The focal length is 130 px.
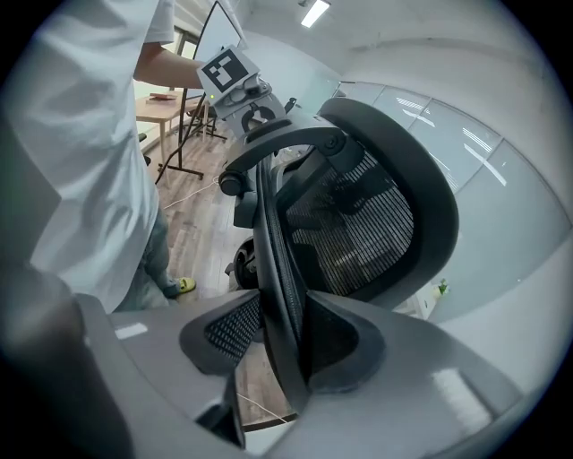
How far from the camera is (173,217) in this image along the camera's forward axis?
105.7 cm

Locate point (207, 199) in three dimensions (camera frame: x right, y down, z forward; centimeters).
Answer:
(-82.5, -28.7, 133.1)

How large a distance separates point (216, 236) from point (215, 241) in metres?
0.055

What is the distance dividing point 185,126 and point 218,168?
1504 millimetres

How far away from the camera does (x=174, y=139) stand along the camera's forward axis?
166.6cm

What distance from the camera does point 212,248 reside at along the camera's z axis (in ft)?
3.550

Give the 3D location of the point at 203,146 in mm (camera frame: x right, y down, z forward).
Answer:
(-1326, -1310, 1860)

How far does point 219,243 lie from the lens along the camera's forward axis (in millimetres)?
1139

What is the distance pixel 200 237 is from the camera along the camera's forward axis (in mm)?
1085

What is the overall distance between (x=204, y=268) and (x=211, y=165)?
1.423 m

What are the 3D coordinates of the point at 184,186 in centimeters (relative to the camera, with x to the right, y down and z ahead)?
(-111.2, -45.0, 129.3)

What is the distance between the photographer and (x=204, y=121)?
1.657m

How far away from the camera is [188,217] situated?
1128 mm

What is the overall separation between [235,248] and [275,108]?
3.735 feet

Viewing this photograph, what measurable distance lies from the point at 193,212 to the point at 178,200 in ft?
0.787

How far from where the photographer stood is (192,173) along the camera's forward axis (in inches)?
55.13

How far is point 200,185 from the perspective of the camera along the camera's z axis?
1.393 meters

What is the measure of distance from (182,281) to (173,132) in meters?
2.612
